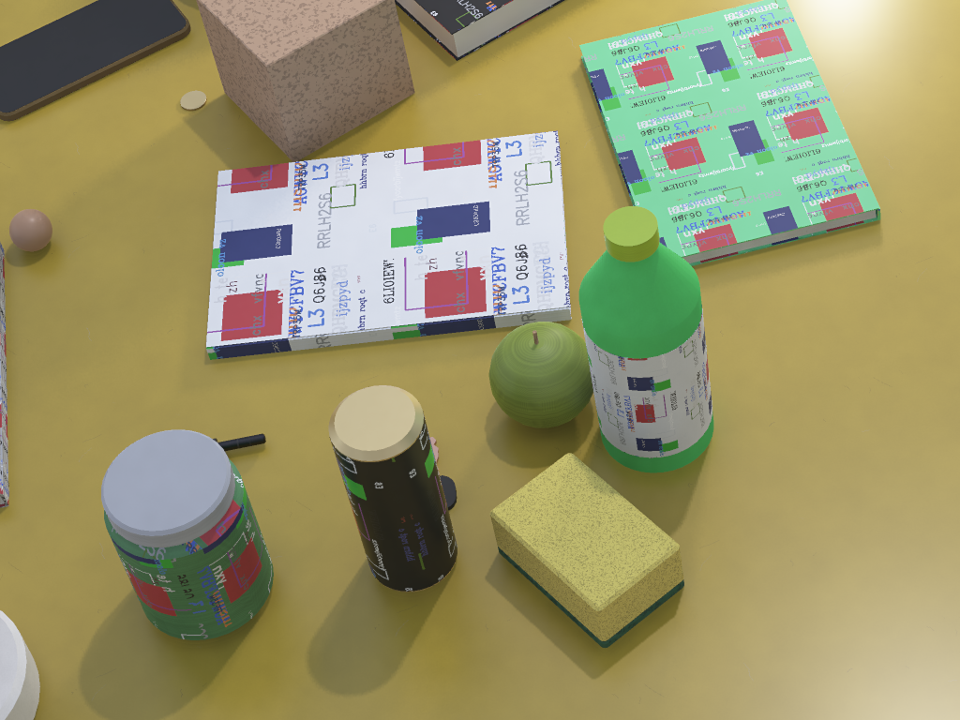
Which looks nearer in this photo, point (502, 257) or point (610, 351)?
point (610, 351)

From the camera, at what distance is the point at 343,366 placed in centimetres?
146.5

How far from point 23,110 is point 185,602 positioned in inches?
19.66

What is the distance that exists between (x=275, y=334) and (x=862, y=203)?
15.19 inches

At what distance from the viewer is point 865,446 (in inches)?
53.78

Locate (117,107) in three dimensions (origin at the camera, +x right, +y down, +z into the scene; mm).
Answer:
(-261, -182, 1654)

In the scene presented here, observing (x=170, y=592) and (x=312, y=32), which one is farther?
(x=312, y=32)

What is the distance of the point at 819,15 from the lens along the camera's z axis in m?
1.61

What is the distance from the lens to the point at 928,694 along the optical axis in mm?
1253

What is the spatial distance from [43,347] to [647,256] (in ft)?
1.50

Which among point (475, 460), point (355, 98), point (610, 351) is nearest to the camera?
point (610, 351)

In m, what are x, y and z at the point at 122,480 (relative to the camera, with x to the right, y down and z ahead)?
(-0.201, 0.068, 1.290)

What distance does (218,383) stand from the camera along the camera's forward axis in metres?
1.47

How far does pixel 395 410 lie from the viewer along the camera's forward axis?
1.26 m

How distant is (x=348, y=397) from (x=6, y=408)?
31.2 cm

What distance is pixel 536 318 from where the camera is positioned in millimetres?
1461

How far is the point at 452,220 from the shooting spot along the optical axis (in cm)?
151.8

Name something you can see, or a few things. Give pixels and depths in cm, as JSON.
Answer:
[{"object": "can", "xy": [394, 487], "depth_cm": 126.4}, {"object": "coin", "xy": [193, 100], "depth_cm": 164.4}]
